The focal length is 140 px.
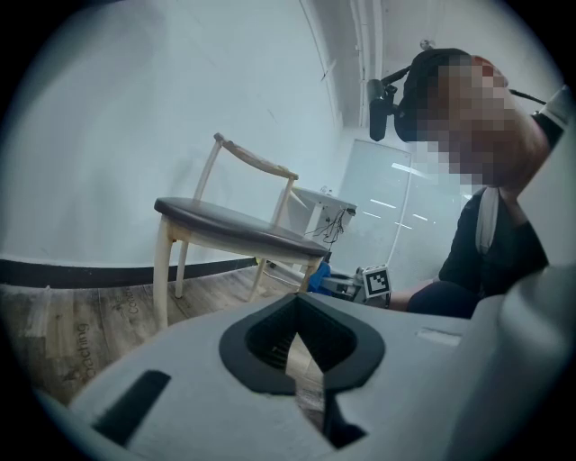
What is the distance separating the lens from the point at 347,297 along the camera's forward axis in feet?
1.036

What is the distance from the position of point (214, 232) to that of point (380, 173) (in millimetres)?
2546

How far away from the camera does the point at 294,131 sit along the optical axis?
3.293 feet

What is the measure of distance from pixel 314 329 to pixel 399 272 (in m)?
2.376

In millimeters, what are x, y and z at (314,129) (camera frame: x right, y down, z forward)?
(246, -1091, 1282)

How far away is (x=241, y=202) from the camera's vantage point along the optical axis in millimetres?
794

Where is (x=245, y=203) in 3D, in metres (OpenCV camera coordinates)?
(-0.295, -0.163, 0.824)

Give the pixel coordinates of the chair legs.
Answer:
[161,271]

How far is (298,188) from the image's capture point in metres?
1.121

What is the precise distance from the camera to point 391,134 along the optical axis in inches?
74.69

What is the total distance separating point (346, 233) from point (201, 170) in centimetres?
201.0

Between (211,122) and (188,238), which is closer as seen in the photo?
(188,238)

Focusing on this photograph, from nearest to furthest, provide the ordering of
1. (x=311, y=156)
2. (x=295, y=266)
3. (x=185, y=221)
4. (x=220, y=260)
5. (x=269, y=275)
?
1. (x=185, y=221)
2. (x=220, y=260)
3. (x=269, y=275)
4. (x=295, y=266)
5. (x=311, y=156)

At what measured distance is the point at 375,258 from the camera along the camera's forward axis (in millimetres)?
1863

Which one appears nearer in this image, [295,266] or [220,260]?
[220,260]

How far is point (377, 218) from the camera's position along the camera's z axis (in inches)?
75.16

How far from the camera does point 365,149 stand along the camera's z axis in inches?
81.03

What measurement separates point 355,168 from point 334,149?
49.2 cm
